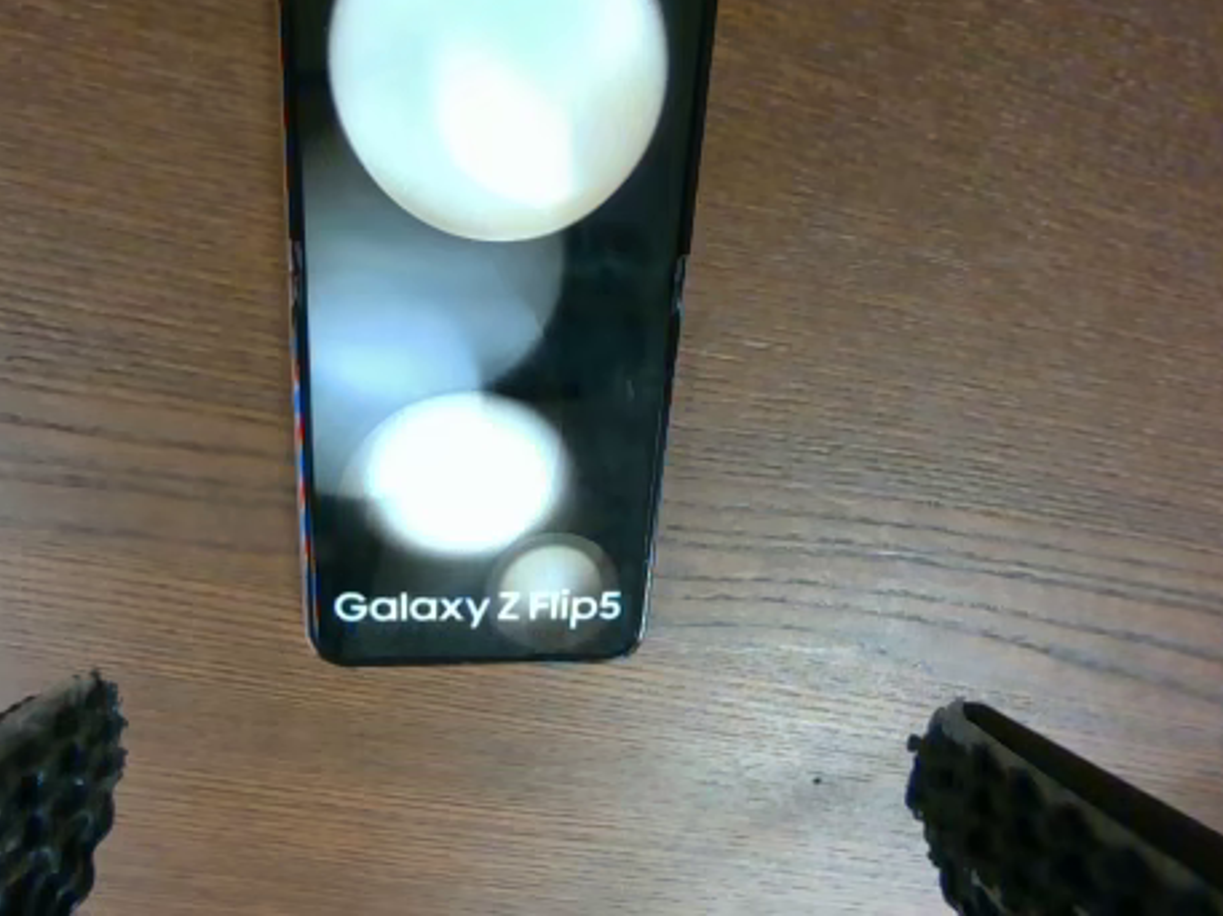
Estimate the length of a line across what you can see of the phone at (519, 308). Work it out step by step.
Physical size ≈ 7.1 cm
Edge pixels: (293, 308), (681, 308)
Size in the image = 681 − 293 = 388 px
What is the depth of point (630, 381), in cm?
16.6
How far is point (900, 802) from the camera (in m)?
0.22
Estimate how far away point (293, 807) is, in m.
0.20
